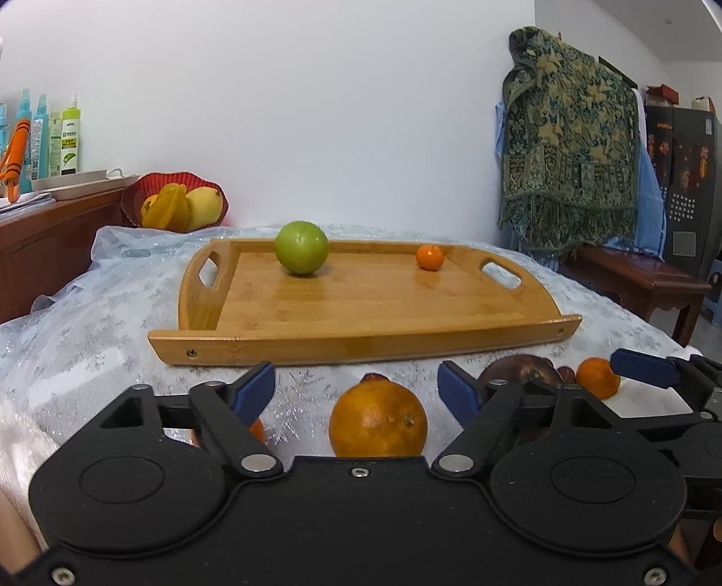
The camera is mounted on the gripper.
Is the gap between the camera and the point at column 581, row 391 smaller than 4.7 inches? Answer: Yep.
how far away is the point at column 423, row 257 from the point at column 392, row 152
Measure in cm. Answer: Estimated: 45.3 centimetres.
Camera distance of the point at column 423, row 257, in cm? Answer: It's 43.2 centimetres away.
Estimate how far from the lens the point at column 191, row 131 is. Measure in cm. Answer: Around 65.6 centimetres.
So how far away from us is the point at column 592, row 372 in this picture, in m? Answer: That's 0.215 metres.
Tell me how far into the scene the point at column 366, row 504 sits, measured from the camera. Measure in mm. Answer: Looks like 50 millimetres.
